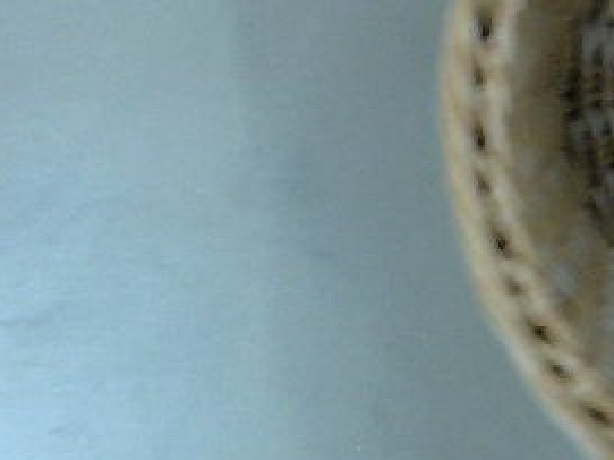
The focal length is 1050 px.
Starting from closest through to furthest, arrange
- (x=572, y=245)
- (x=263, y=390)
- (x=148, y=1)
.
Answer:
(x=572, y=245) < (x=148, y=1) < (x=263, y=390)

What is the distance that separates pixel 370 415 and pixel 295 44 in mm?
120

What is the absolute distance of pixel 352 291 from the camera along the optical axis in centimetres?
33.1

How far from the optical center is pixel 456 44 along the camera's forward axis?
25.1 cm

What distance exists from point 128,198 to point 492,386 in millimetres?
129

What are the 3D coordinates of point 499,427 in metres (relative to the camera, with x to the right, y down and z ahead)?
(0.062, 0.063, 0.336)

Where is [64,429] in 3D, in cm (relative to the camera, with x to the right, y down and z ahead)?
(-7.9, 6.5, 35.0)

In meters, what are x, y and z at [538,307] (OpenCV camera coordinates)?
(0.057, 0.019, 0.258)

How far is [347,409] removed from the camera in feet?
1.114

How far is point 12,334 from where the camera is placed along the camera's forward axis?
345 millimetres

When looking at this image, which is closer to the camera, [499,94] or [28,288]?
[499,94]

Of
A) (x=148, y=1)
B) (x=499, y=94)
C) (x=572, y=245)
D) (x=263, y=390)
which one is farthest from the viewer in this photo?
(x=263, y=390)

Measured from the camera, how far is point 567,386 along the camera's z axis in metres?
0.262

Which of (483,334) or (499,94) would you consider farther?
(483,334)

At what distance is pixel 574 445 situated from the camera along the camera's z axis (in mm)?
335

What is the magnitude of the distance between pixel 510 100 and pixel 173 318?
14.0 centimetres

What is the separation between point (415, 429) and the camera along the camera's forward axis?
0.339m

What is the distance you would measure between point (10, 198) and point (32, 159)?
0.048 ft

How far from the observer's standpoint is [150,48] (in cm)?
32.2

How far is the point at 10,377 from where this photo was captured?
0.349 meters

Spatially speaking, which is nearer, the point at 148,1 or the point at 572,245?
the point at 572,245

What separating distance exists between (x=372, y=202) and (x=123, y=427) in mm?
111

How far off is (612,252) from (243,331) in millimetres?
117
